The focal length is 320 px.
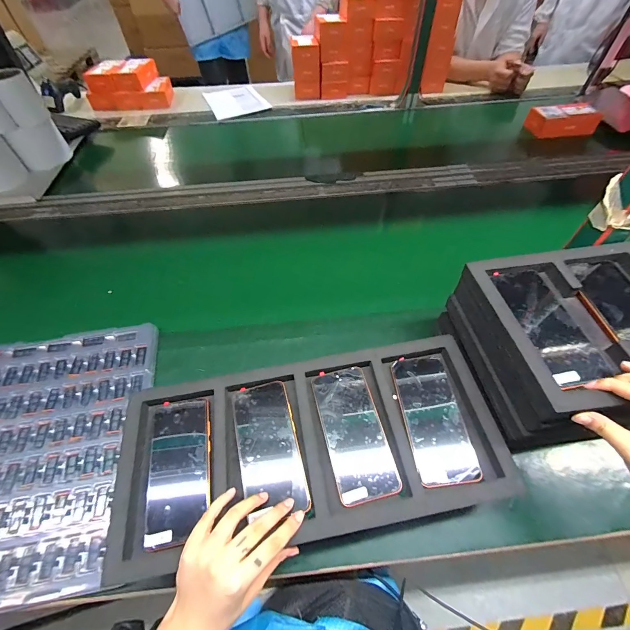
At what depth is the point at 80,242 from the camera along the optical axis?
108.5 cm

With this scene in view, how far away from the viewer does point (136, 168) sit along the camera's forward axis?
177.8 centimetres

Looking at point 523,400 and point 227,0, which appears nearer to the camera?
point 523,400

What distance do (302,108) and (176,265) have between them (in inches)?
32.99

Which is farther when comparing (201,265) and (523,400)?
(201,265)

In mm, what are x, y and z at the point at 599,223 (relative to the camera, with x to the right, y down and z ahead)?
(420, -135, 468)

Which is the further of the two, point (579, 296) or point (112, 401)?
point (112, 401)

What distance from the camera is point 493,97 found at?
1265 millimetres

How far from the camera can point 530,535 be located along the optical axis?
1.456 feet

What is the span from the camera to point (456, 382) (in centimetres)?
46.4

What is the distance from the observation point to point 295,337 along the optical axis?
1.999 ft

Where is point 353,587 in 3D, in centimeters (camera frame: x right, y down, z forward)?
(5.4, 38.0, 44.2)

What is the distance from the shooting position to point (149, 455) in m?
0.420

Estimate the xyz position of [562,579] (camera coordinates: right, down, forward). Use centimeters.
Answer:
(78.7, 84.0, 100.7)

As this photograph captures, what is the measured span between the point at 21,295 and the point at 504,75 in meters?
1.880

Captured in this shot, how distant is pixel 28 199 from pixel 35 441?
2.708ft

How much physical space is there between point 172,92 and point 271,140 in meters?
0.622

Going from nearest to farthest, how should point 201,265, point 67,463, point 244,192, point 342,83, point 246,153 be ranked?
point 67,463 < point 244,192 < point 342,83 < point 201,265 < point 246,153

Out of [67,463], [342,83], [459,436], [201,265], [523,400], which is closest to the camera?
[523,400]

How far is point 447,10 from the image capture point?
111.6 cm

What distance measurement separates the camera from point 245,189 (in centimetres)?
92.7

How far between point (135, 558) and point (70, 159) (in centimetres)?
116.9

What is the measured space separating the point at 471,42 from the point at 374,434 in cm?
174.9
